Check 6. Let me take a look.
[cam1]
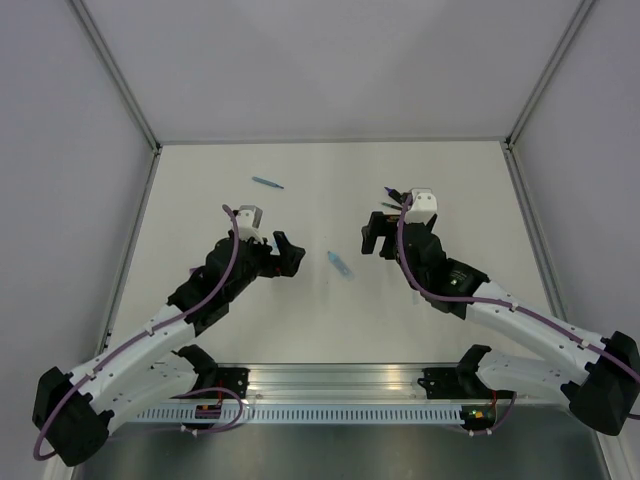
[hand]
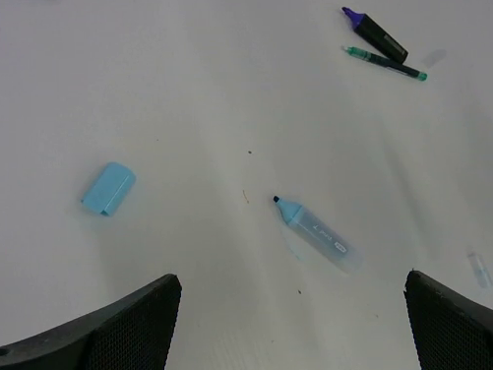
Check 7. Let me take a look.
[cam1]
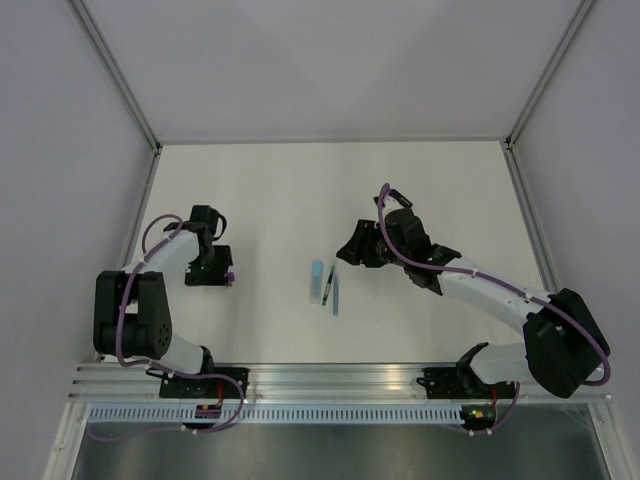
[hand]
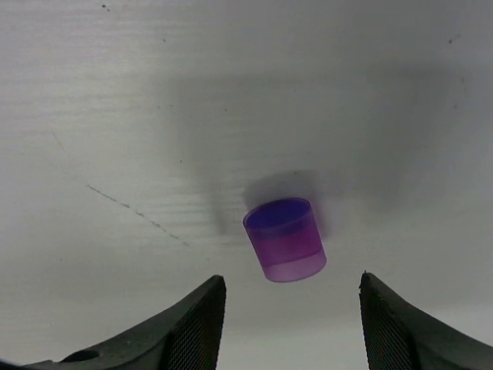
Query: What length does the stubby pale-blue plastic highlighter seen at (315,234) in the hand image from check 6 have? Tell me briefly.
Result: 105 mm, roughly.
